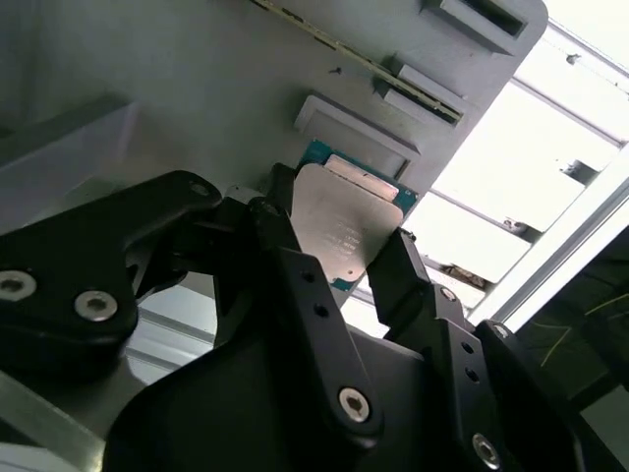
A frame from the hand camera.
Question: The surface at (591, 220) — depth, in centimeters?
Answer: 20.6 cm

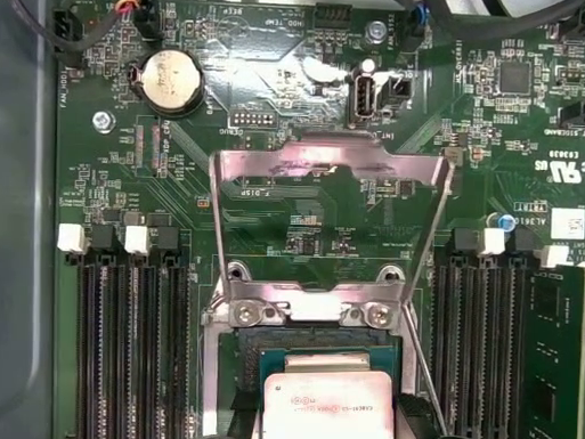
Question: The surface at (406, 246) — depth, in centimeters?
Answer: 16.3 cm

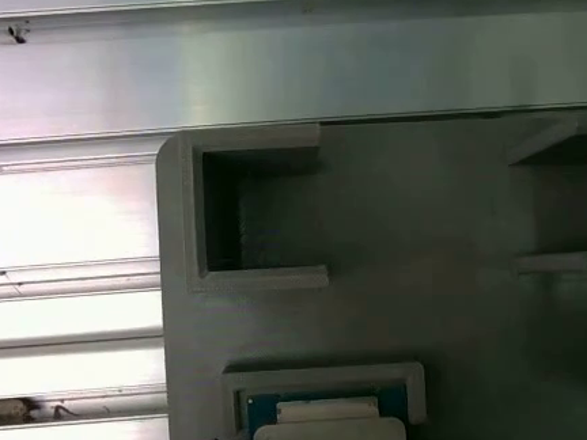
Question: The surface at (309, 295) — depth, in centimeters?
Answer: 16.2 cm

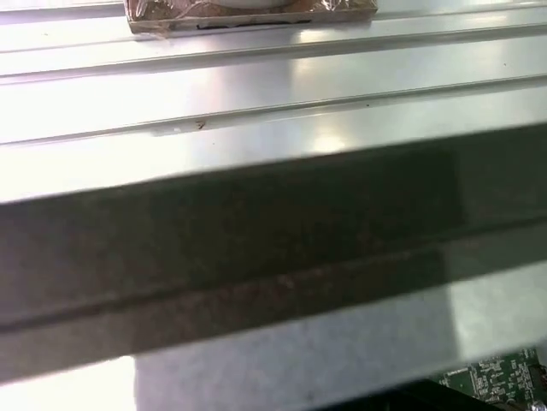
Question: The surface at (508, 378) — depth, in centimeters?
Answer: 18.8 cm

